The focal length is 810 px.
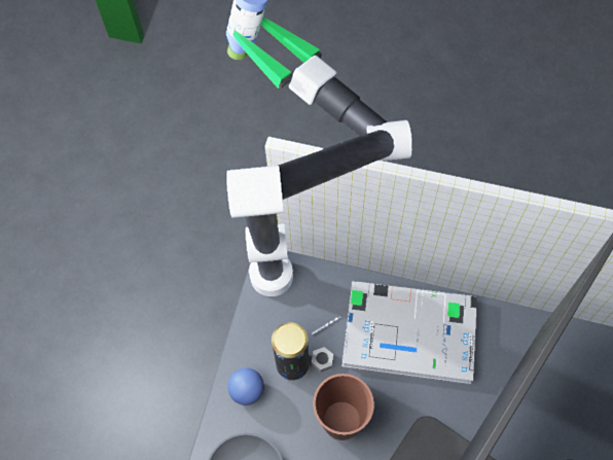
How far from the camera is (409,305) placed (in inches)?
52.13

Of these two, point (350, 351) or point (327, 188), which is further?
point (327, 188)

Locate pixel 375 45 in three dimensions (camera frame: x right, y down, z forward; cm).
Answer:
(21.4, -56.8, 249.3)

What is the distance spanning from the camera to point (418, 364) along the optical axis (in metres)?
1.282

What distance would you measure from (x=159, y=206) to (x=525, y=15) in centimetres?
127.6

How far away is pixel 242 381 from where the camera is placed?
4.067 feet

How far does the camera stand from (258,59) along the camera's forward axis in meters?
1.175

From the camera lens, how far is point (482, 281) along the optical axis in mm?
1596

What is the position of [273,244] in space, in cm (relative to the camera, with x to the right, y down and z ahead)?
(-4.8, 2.1, 116.3)

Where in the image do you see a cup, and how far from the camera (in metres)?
(343, 405), 1.274 metres

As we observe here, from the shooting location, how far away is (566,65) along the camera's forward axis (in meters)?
2.447

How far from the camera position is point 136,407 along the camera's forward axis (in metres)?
2.033

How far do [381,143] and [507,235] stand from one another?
0.396m

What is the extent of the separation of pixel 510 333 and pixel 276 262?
1.302 feet

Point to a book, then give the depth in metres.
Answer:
(410,332), 1.304 metres

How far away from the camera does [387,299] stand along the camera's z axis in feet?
4.358

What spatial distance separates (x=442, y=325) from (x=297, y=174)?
47.0 centimetres
